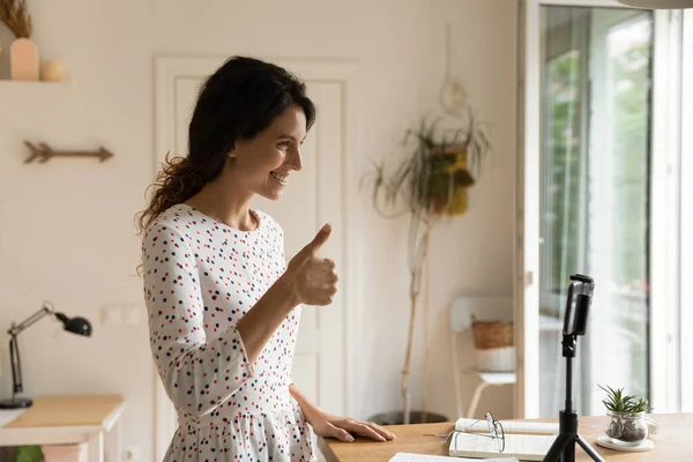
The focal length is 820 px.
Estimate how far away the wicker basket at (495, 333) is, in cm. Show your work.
Edge pixels: (472, 335), (513, 335)
Actual size ≈ 19.1 cm
Size in the image = 513 − 472 = 41 px
Depth = focal length × actual size ÷ size in the image = 820 × 19.1 ÷ 41 = 382.0 cm
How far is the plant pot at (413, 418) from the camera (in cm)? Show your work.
Edge pixels: (368, 419), (445, 416)
Actual size ≈ 36.7 cm
Size in the image = √((445 − 368)² + (419 − 416)²) = 77 px
Depth = focal length × actual size ÷ size in the image = 820 × 36.7 ÷ 77 = 390.8 cm
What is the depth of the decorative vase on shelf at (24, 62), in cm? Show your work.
Edge pixels: (24, 37), (24, 81)
Actual size ≈ 18.4 cm
Size in the image = 81 − 37 = 44 px
Depth = focal length × actual size ÷ size in the image = 820 × 18.4 ÷ 44 = 342.9 cm
